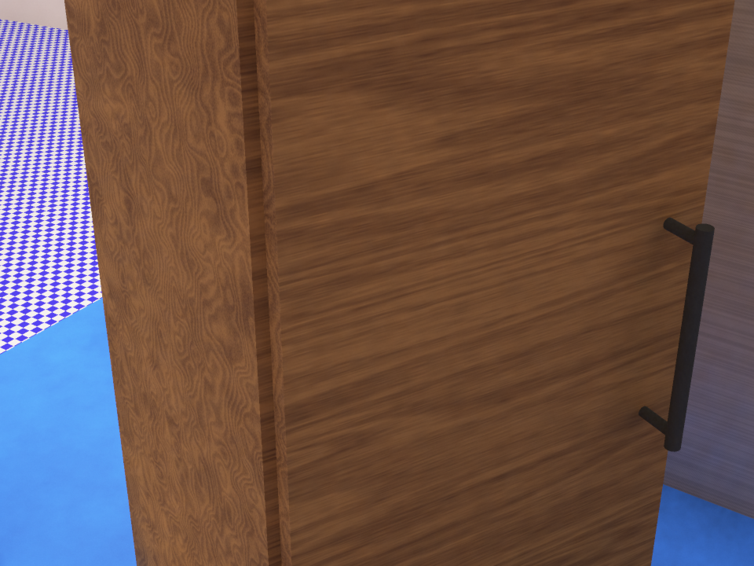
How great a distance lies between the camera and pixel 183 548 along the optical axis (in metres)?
0.863

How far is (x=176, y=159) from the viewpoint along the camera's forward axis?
26.06 inches

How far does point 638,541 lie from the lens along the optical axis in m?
0.859

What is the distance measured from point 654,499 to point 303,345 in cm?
34.8

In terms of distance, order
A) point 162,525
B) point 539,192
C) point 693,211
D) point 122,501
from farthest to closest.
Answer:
point 122,501 > point 162,525 > point 693,211 > point 539,192

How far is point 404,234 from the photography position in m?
0.624

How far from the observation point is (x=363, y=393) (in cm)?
65.8

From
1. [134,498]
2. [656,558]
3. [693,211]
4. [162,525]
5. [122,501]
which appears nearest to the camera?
[693,211]

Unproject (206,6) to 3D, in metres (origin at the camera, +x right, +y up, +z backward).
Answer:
(-0.082, 0.132, -0.568)

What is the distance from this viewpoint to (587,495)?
80.4cm

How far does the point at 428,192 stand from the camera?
2.036ft

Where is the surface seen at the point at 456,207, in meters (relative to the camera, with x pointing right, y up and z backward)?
(0.043, 0.040, -0.635)

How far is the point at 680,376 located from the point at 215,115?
342mm

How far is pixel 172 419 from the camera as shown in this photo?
2.633 ft

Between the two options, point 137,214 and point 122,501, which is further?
point 122,501

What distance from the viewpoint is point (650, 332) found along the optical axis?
0.764 metres

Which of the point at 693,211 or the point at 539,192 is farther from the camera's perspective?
the point at 693,211

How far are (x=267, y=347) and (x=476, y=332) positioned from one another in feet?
0.418

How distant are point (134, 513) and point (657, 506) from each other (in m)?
0.419

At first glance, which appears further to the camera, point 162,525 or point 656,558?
point 656,558

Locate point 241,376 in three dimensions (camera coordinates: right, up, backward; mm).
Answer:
(-75, -52, -657)

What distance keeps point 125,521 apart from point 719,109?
63.5 centimetres

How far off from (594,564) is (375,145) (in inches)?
15.68
